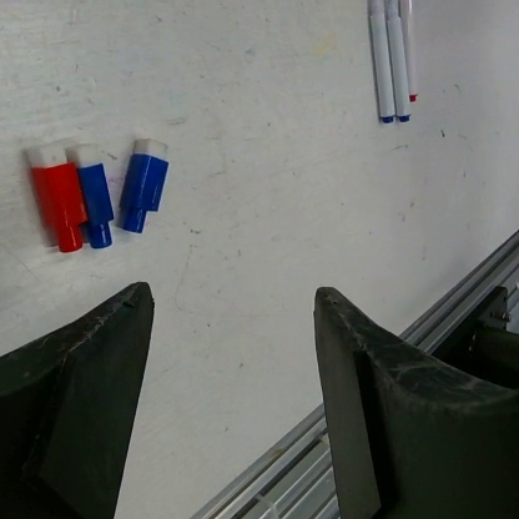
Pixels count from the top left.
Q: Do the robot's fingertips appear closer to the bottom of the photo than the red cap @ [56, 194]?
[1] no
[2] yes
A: [2] yes
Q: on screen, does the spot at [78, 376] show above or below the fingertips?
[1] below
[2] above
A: [1] below
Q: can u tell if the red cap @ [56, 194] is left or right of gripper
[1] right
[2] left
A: [2] left
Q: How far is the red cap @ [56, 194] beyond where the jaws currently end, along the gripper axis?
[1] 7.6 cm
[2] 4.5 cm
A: [2] 4.5 cm
